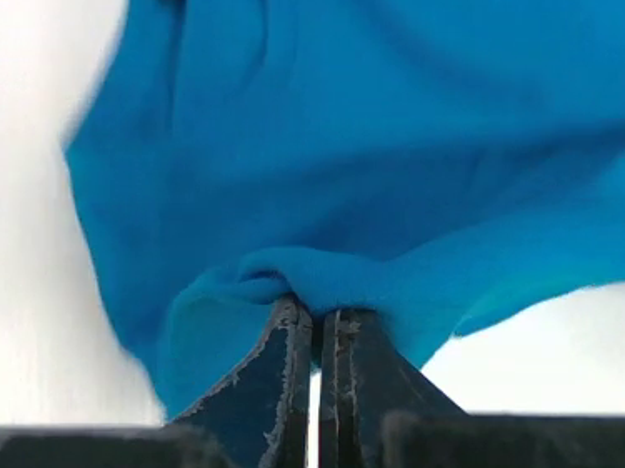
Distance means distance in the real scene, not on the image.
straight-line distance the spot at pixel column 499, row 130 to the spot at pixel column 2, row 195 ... 21.3 cm
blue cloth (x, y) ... column 569, row 75
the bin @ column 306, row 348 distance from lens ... not visible
